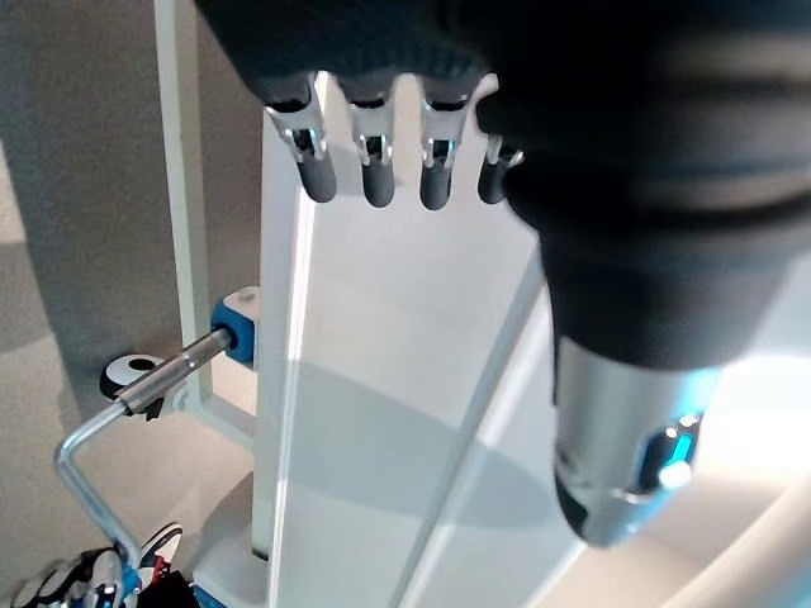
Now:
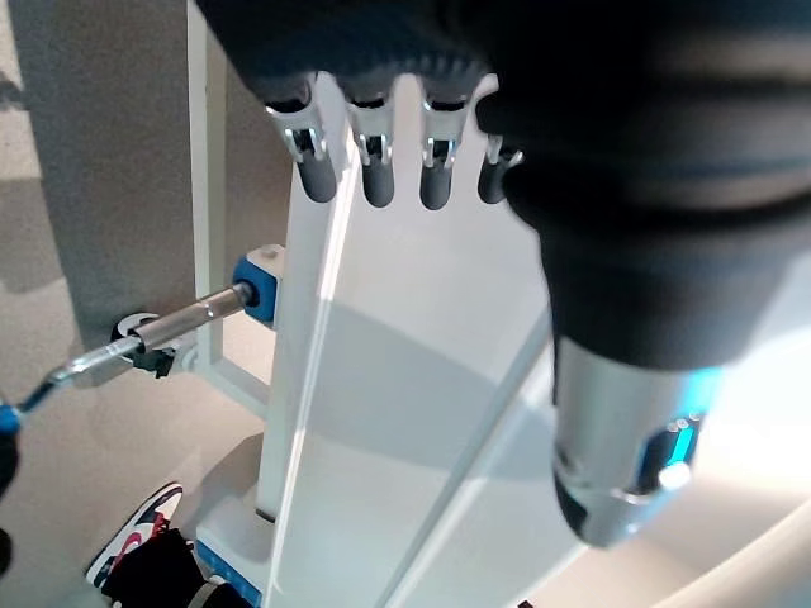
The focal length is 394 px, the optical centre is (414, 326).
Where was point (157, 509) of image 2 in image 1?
[157, 553]
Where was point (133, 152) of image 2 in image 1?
[114, 199]
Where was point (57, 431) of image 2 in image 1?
[50, 480]
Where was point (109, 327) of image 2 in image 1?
[98, 371]
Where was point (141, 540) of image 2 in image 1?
[142, 585]
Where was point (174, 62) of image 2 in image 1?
[150, 110]
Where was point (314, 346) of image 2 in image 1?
[292, 386]
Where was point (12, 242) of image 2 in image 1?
out of view
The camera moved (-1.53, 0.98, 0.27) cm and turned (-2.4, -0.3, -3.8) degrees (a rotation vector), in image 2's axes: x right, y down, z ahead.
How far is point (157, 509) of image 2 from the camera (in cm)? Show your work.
In image 1: (157, 553)
Lens distortion: small
Without the rotation = (157, 553) rotated by (2.4, 0.3, 3.8) degrees = (152, 514)
Parallax in x = 152 - 157 = -5 px, too small to triangulate
Depth by eye ≈ 78.0 cm
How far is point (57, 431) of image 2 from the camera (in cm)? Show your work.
In image 1: (50, 480)
Lens distortion: small
Without the rotation = (50, 480) rotated by (2.4, 0.3, 3.8) degrees = (50, 437)
Parallax in x = 50 - 57 = -7 px, too small to triangulate
Depth by eye ≈ 57.7 cm
